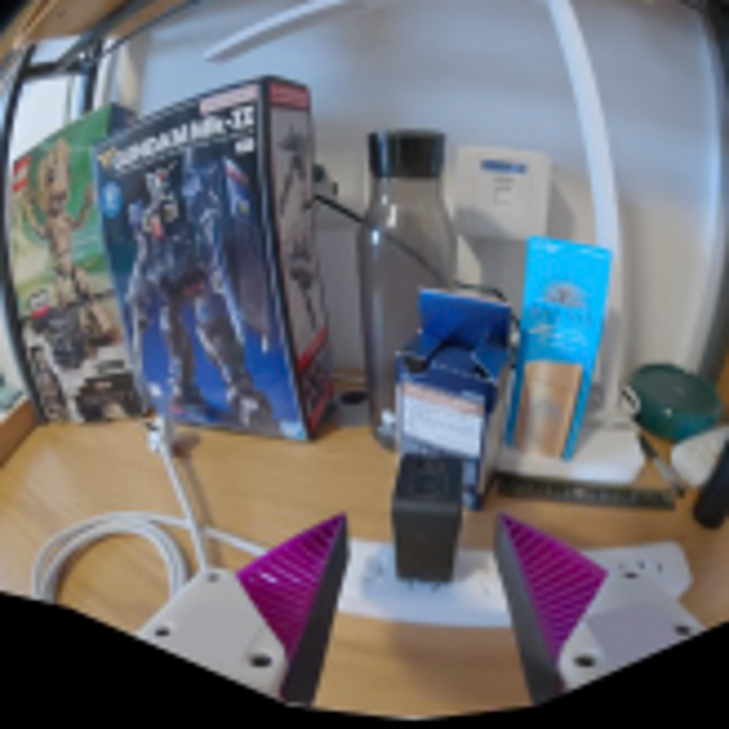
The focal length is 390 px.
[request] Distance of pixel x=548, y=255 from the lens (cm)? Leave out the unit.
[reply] 21.2
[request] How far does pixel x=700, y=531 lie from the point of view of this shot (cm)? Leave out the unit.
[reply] 19.3
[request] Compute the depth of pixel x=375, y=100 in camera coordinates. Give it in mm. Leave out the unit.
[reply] 344
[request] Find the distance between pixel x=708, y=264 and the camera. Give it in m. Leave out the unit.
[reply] 0.316
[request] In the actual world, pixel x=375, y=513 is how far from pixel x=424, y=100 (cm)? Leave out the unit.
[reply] 39.3
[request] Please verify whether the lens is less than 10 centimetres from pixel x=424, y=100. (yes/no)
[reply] no
